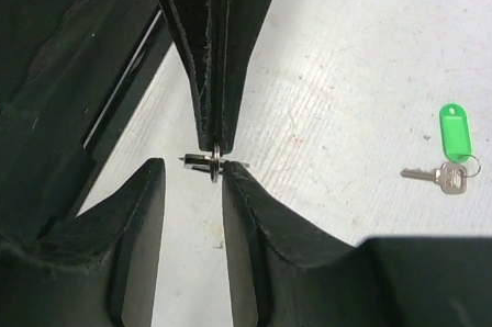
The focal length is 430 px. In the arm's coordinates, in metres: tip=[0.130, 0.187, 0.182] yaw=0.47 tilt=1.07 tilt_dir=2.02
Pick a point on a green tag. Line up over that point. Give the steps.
Green tag: at (453, 116)
Going straight down, the gripper lands at: (181, 190)
Gap right in the image ≈ 0.224 m
Gap up in the image ≈ 0.063 m
Image right, in the arm's axes = (cos(yaw), sin(yaw)) = (cos(0.47), sin(0.47)) = (0.892, 0.453)
Image up, in the arm's axes = (-sin(yaw), cos(yaw)) = (-0.453, 0.892)
Move = gap right × image right + gap up × image up = 0.224 × (0.892, 0.453) + 0.063 × (-0.453, 0.892) = (0.171, 0.158) m
New position = tip + move = (0.130, 0.187) + (0.171, 0.158) = (0.301, 0.345) m
Distance to move = √(0.171² + 0.158²) = 0.233 m
Lined up before the move (within 0.02 m)? 0.233 ≥ 0.02, so no
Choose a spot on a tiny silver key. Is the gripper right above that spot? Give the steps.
Tiny silver key: at (450, 177)
Going straight down, the gripper lands at: (181, 190)
Gap right in the image ≈ 0.217 m
Gap up in the image ≈ 0.013 m
Image right, in the arm's axes = (cos(yaw), sin(yaw)) = (cos(0.47), sin(0.47)) = (0.892, 0.453)
Image up, in the arm's axes = (-sin(yaw), cos(yaw)) = (-0.453, 0.892)
Move = gap right × image right + gap up × image up = 0.217 × (0.892, 0.453) + 0.013 × (-0.453, 0.892) = (0.188, 0.110) m
New position = tip + move = (0.130, 0.187) + (0.188, 0.110) = (0.318, 0.297) m
Distance to move = √(0.188² + 0.110²) = 0.218 m
Lined up (within 0.02 m)? 0.218 ≥ 0.02, so no
